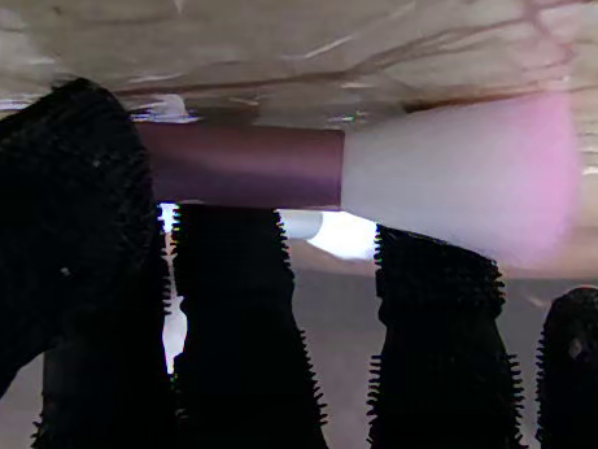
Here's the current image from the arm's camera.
From the lens, the makeup brush at x=221, y=168 is about 106 mm away.
The estimated depth of point x=9, y=1 from the camera is 62 mm.
From the lens, point x=467, y=110 is about 100 mm away.
Point x=564, y=155 has a depth from the camera of 98 mm.
Point x=158, y=18 lies at roughly 66 mm from the camera.
The picture puts point x=527, y=9 at a depth of 62 mm.
The direct distance between the makeup brush at x=221, y=168 and point x=101, y=61 works out to 29 mm.
The depth of point x=337, y=413 is 449 mm.
